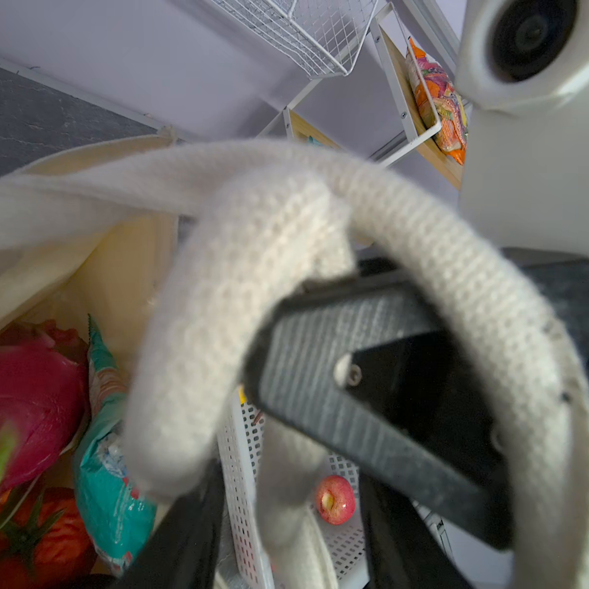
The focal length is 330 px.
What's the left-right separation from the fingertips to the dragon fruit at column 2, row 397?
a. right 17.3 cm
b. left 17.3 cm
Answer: b
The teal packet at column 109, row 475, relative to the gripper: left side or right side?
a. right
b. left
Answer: b
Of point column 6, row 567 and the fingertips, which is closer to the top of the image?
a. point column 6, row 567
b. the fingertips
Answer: b
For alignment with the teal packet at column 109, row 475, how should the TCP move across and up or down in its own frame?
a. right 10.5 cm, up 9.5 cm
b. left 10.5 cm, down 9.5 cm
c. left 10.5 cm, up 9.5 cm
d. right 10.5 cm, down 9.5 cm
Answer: b
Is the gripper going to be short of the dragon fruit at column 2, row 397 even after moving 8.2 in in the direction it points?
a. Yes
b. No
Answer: b
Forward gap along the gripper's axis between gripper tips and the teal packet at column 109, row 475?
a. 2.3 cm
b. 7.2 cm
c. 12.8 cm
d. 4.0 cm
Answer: b
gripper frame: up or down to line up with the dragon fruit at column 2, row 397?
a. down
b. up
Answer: a
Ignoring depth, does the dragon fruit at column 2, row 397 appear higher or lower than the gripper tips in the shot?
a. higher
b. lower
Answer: a
